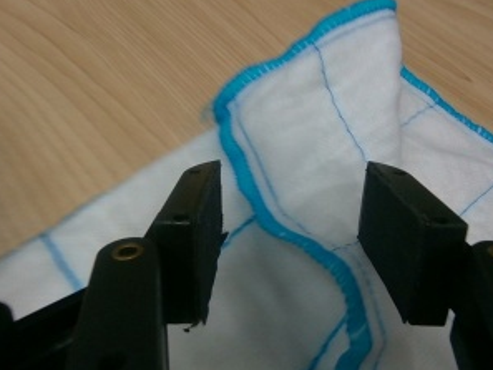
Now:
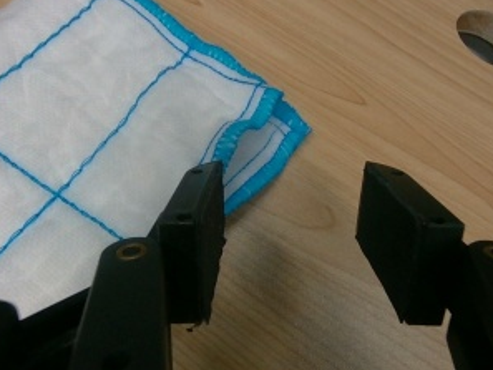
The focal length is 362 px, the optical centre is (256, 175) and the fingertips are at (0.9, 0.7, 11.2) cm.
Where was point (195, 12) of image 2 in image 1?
[467, 86]
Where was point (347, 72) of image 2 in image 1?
out of view
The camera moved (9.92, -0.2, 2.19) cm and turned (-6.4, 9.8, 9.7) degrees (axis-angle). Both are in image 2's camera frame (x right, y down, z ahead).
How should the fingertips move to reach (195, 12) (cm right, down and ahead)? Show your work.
Same point in image 1: (467, 86)
Lens distortion: small
With the camera's turn undone = (467, 86) rotated by (6.4, -9.8, -9.7) degrees = (377, 22)
Disparity in x = 377 - 195 = 182 px
Pixels from centre = 377 - 256 = 121 px
Depth = (focal length * move right - pixels from centre * move ahead) / disparity = (362 * 9.92 - 121 * 2.19) / 182 = (3591.04 - 264.99) / 182 = 3326.05 / 182 = 18.3 cm
Right of the camera = (x - centre x) * depth / focal length = (195 - 256) * 18.3 / 362 = -3.1 cm
Down from the camera = (y - centre y) * depth / focal length = (12 - 175) * 18.3 / 362 = -8.2 cm
Offset = (right, down, depth) - fingertips = (-3.1, -8.2, 18.3) - (0.9, 0.7, 11.2) = (-4.0, -8.9, 7.1) cm
Between the fingers? no
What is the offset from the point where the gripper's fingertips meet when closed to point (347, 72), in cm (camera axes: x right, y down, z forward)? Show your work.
Same point in image 1: out of view, so can't triangulate
Depth: about 18.1 cm
Right of the camera = (x - centre x) * depth / focal length = (347 - 256) * 18.1 / 362 = 4.6 cm
Down from the camera = (y - centre y) * depth / focal length = (72 - 175) * 18.1 / 362 = -5.2 cm
Offset = (right, down, depth) - fingertips = (4.6, -5.2, 18.1) - (0.9, 0.7, 11.2) = (3.7, -5.9, 6.9) cm
Between the fingers? no
